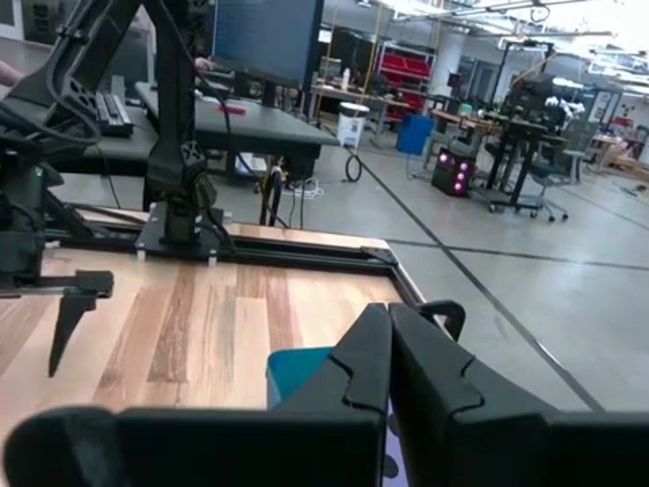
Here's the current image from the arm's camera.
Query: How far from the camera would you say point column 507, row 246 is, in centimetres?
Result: about 358.0 cm
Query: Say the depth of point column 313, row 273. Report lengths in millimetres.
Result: about 753 mm
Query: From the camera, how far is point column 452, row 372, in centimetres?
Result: about 6.8 cm
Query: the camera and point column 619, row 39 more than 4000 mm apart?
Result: yes
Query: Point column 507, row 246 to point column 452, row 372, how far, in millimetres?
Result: about 3821 mm
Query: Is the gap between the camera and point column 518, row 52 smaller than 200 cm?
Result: no
